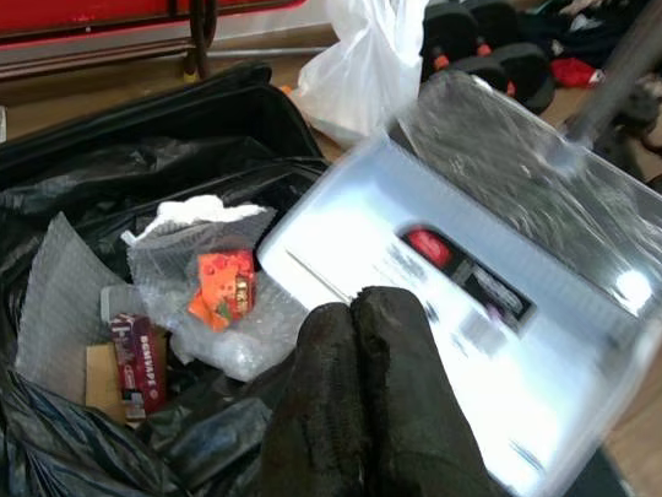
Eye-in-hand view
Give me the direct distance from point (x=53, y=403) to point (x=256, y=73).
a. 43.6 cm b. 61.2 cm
a.
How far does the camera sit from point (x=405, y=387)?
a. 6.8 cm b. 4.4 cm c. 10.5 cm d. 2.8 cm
a.
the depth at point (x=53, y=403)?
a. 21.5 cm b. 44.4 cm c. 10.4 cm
b.
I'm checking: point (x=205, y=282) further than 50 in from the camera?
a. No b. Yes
a.
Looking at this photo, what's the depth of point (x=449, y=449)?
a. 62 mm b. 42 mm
a.
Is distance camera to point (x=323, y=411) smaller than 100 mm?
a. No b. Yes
b.
